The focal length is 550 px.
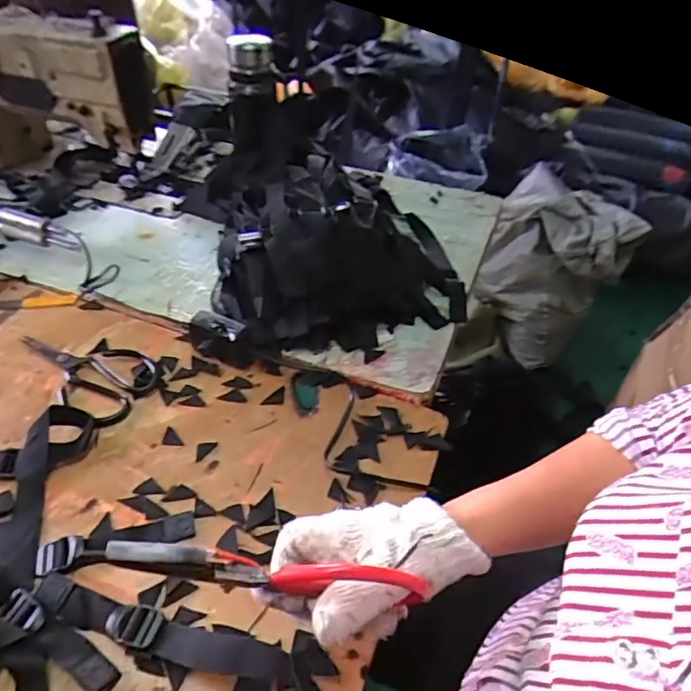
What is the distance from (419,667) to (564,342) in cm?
121.3

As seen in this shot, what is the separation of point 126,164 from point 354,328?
51.3 centimetres

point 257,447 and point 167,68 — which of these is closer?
point 257,447

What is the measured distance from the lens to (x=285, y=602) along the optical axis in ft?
1.211

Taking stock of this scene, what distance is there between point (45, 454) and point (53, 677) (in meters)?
0.207

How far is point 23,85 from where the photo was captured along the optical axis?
79.8 centimetres

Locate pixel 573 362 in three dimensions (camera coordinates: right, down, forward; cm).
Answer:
(65.7, 5.0, 158.4)

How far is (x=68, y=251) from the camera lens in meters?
0.754

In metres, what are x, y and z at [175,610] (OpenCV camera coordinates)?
(-0.139, 0.216, 0.449)

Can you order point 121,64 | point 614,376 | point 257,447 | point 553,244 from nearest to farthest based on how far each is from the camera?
point 257,447, point 121,64, point 553,244, point 614,376

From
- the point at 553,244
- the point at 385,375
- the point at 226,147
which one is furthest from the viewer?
the point at 553,244

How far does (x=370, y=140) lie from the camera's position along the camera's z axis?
2139 mm

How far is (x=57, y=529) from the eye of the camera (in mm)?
499

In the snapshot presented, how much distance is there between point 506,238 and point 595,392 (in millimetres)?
493

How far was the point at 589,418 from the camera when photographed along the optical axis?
1.501 metres

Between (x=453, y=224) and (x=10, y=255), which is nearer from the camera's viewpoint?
(x=10, y=255)

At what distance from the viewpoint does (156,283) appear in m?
0.751

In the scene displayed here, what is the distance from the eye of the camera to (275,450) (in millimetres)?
572

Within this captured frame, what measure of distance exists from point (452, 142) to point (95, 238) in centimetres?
118.7

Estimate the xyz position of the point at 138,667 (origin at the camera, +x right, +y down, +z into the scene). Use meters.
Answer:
(-0.159, 0.246, 0.421)

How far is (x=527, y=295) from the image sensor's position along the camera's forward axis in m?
1.553

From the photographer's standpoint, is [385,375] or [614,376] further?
[614,376]

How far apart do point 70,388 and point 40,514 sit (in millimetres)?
153
